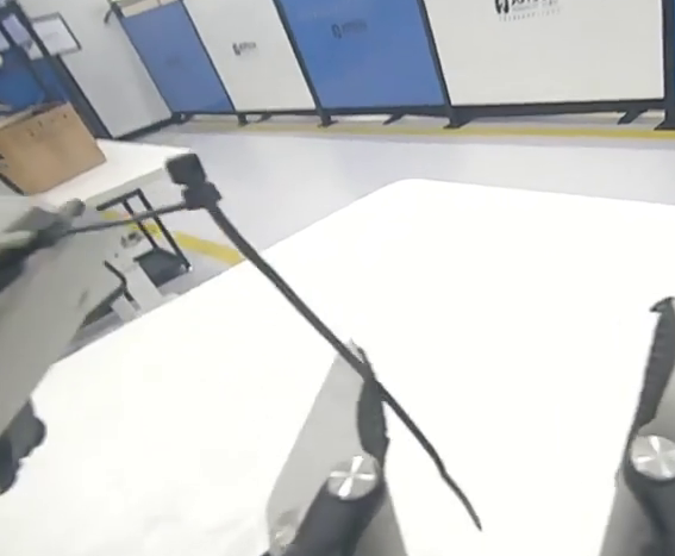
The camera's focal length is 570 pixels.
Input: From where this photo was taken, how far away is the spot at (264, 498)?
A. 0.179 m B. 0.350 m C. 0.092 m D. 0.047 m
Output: B
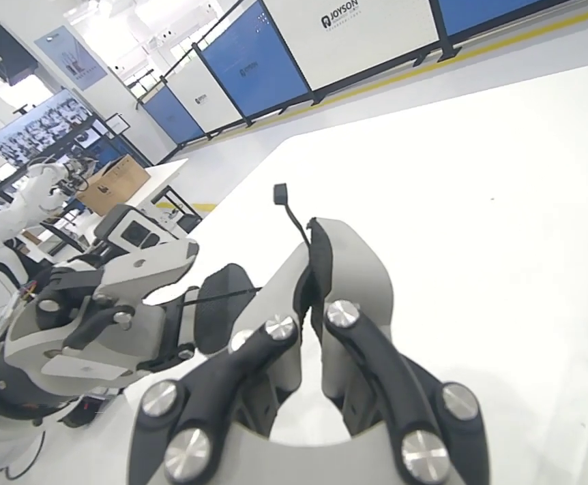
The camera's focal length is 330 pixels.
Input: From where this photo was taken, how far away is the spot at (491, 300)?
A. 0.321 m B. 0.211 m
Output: B
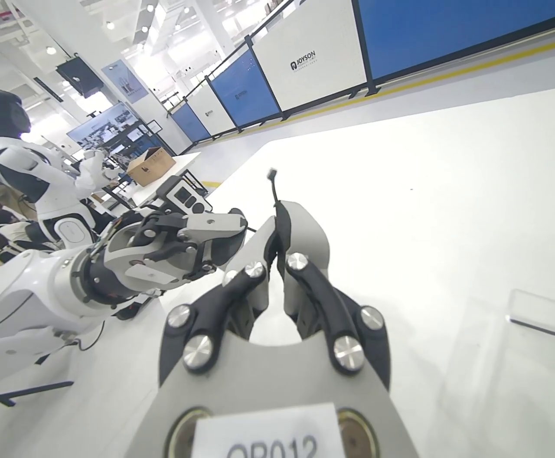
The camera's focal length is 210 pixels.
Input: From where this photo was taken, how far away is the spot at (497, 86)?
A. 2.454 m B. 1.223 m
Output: B
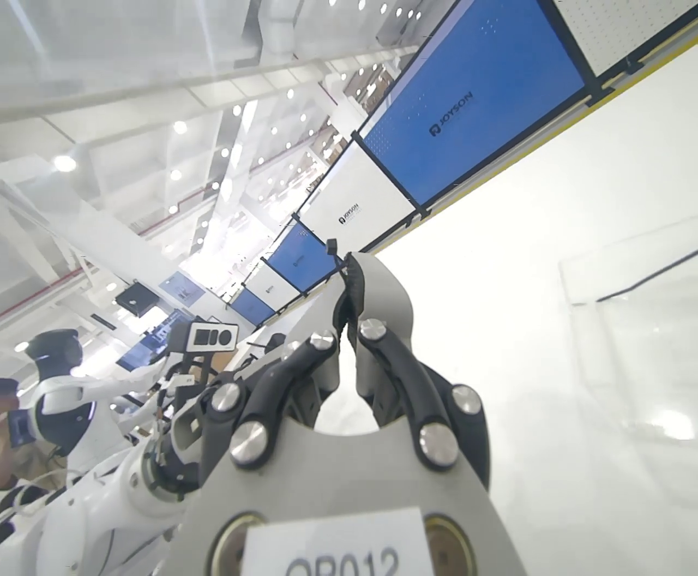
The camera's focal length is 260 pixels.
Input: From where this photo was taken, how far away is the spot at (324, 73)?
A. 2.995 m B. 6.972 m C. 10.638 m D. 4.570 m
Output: B
